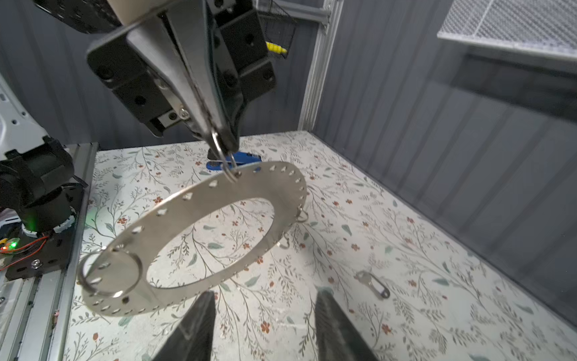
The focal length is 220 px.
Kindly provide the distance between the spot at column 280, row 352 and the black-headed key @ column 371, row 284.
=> 0.193 m.
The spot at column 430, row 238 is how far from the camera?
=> 0.539 m.
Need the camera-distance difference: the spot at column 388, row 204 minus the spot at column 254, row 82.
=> 0.455 m.
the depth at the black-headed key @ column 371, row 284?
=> 0.409 m.
